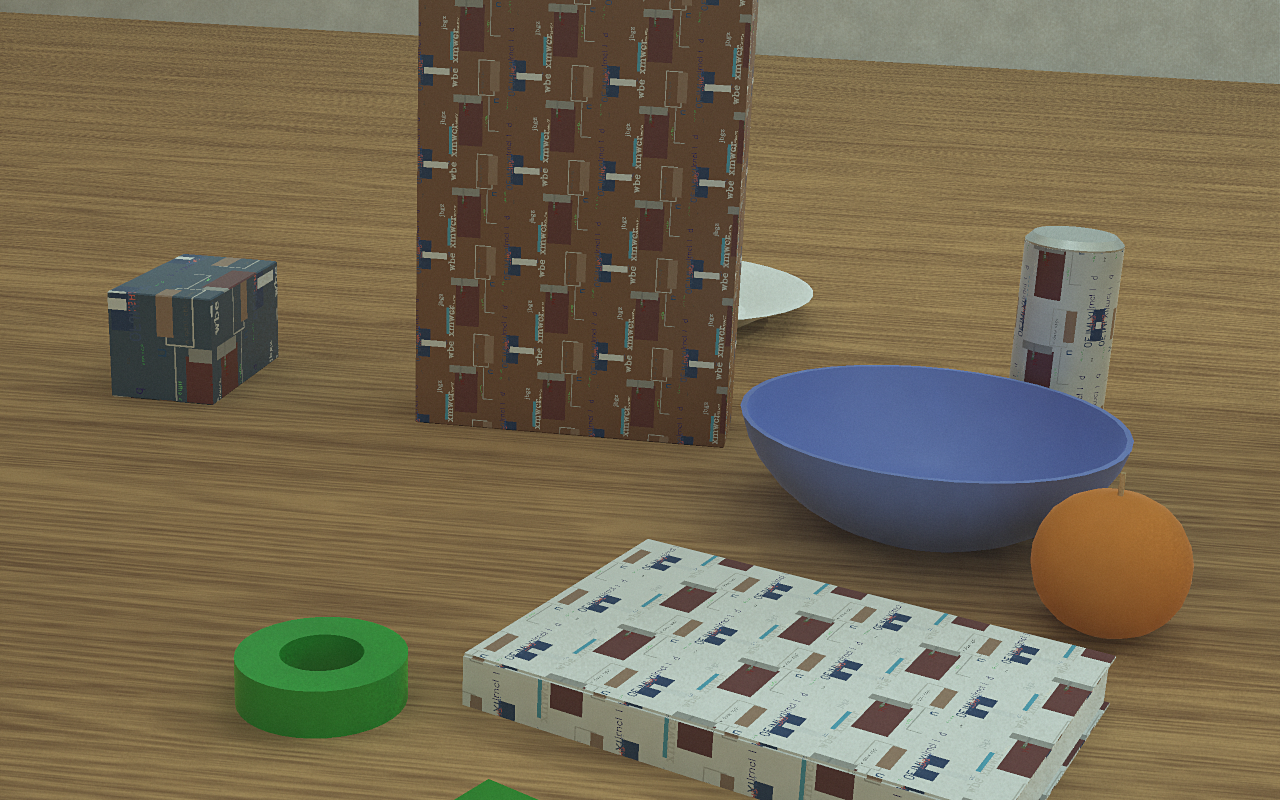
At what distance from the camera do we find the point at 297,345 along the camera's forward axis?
3.696 ft

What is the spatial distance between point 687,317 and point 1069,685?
36.5cm

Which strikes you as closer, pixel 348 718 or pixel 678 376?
pixel 348 718

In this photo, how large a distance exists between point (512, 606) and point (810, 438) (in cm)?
23.6

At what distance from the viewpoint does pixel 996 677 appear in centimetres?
64.3

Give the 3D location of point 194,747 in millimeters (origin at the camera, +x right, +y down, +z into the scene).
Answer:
(-160, 125, 606)

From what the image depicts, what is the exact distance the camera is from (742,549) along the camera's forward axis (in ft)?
2.670

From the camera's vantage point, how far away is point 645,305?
3.090 ft

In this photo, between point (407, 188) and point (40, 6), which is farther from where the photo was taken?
point (40, 6)

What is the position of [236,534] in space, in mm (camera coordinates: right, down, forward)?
(-192, 64, 802)

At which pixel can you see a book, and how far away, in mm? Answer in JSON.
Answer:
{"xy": [790, 684], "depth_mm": 629}

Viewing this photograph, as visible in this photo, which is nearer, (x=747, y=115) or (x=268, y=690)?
(x=268, y=690)

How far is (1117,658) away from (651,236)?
0.353 metres

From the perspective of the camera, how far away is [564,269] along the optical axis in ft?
3.090

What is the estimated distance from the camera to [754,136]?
219.8 cm

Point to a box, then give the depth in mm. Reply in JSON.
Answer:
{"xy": [193, 328], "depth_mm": 980}

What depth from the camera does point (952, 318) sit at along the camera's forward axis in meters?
1.286

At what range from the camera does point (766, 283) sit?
4.271 ft

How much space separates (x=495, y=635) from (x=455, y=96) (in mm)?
372
